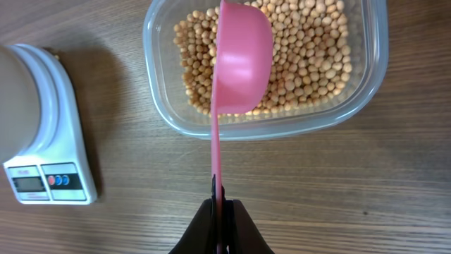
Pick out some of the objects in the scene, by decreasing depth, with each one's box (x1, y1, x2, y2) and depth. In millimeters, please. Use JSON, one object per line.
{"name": "white kitchen scale", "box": [4, 44, 97, 205], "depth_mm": 303}
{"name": "clear plastic container", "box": [143, 0, 388, 140], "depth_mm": 135}

